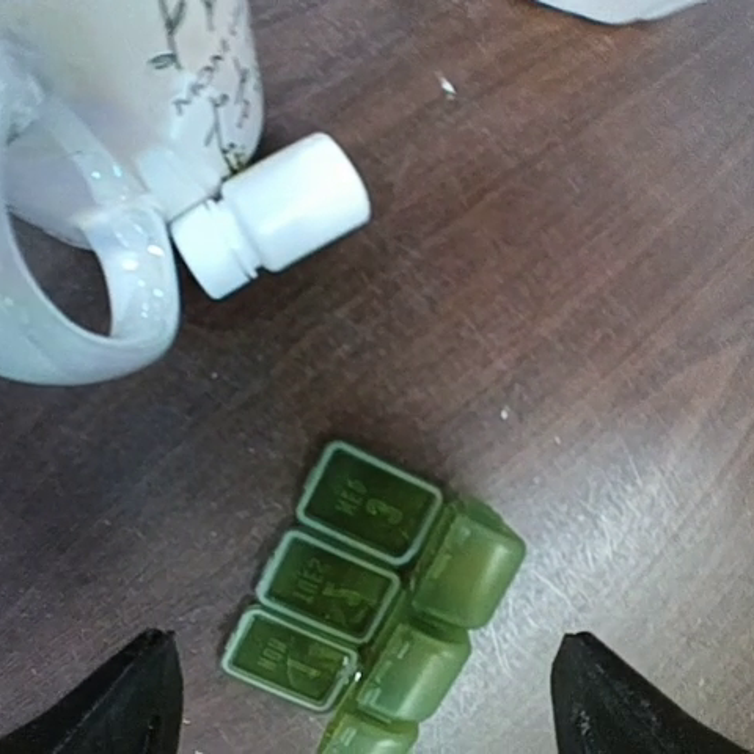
to point at the cream mug at pixel 106,118 how must the gripper move in left right and up down
(A) 2 inches right / 4 inches up
(B) 2 inches left / 4 inches up
(C) 2 inches left / 4 inches down
(D) 2 inches right / 4 inches down
Answer: B
